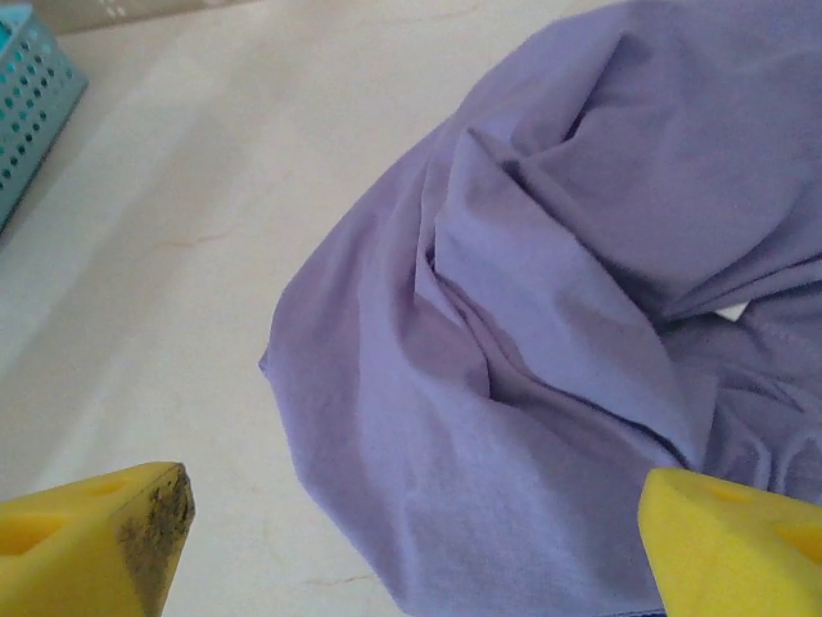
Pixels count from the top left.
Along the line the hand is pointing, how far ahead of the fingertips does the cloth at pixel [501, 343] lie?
Approximately 105 millimeters

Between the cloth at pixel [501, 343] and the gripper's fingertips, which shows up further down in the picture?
The gripper's fingertips

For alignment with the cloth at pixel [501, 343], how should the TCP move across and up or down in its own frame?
35 millimeters right, then 31 millimeters down

